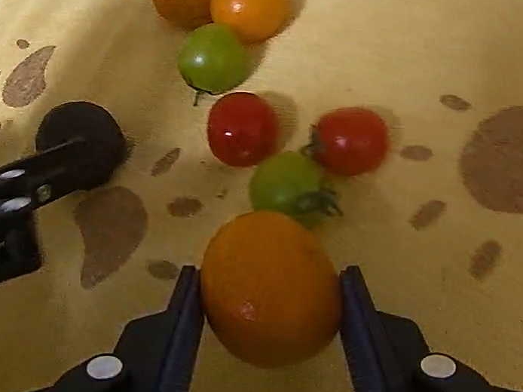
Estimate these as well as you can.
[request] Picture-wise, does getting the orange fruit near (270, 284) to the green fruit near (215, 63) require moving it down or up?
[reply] up
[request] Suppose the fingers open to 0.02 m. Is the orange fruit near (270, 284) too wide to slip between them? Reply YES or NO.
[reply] YES
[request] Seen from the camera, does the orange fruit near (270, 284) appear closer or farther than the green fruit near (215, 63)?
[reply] closer
